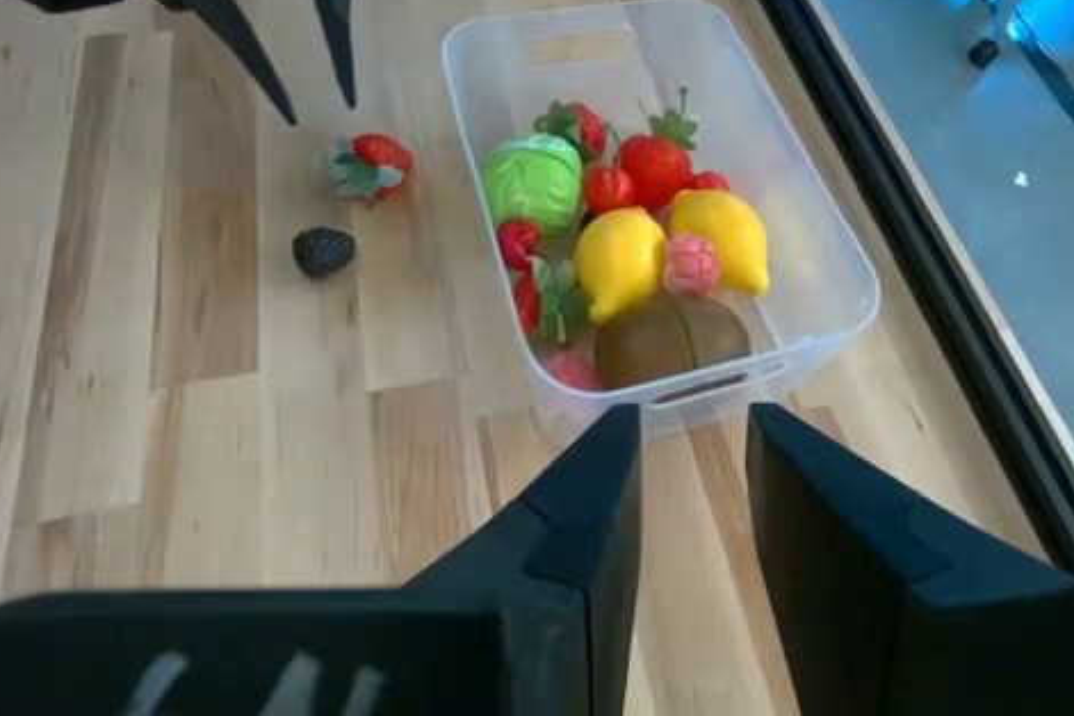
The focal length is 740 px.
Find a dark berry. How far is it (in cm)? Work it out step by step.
Location: (324, 247)
Edge pixels: (296, 263), (349, 236)
Span in the image = √((349 - 296)² + (263 - 236)²) = 59 px
Actual span ≈ 2.6 cm
Distance = focal length · actual span / span in the image = 740 · 2.6 / 59 = 32.6 cm
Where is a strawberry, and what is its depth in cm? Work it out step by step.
Location: (571, 121)
Edge pixels: (548, 110), (606, 146)
Span in the image = √((606 - 548)² + (146 - 110)²) = 68 px
Actual span ≈ 3.4 cm
Distance = focal length · actual span / span in the image = 740 · 3.4 / 68 = 37.0 cm
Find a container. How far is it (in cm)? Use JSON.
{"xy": [612, 55], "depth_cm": 40.3}
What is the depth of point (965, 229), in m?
1.54
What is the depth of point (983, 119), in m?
1.73
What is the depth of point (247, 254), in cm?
34.8
